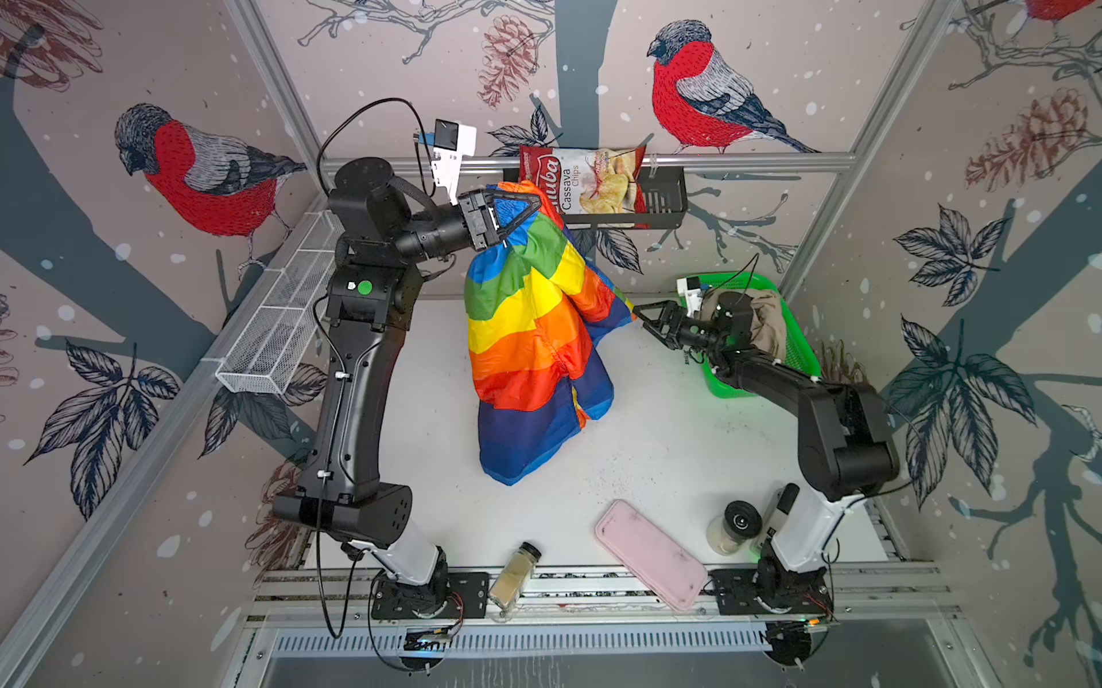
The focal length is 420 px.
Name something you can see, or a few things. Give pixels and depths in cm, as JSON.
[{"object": "spice jar black lid", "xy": [520, 566], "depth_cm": 75.1}, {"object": "pink rectangular case", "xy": [658, 561], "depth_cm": 75.6}]
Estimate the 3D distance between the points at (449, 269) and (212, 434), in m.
0.510
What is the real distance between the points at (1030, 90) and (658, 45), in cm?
57.8
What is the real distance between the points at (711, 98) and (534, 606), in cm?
106.4
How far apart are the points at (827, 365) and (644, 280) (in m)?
0.535
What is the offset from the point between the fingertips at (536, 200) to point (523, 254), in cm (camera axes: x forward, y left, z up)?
1.1, 1.8, -6.7
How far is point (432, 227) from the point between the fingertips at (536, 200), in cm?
13.8
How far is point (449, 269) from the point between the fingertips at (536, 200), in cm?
14.2
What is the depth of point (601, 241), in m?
1.173
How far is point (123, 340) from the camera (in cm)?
54.6
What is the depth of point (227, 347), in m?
0.661
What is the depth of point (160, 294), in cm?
59.9
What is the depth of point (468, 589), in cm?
74.3
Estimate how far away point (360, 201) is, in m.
0.400
